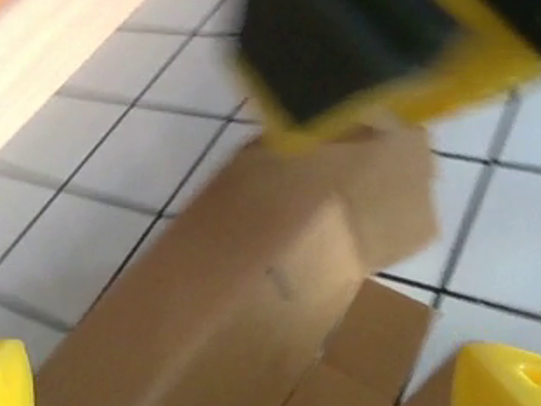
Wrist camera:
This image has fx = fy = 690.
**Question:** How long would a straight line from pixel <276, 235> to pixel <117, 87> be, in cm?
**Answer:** 39.2

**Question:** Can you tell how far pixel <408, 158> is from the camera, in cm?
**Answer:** 31.6

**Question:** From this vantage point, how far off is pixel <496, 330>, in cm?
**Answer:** 36.5

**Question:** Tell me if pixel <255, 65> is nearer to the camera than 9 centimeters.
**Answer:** No.

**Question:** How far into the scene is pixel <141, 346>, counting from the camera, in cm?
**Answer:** 23.3

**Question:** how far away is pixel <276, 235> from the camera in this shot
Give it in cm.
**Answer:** 26.1

